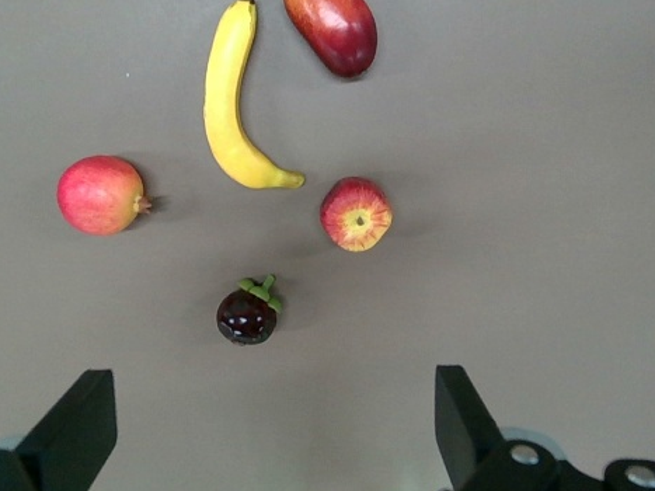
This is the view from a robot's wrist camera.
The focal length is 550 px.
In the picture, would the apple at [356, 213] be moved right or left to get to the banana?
left
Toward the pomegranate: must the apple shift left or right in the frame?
left
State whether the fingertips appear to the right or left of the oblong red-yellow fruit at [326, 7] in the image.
left
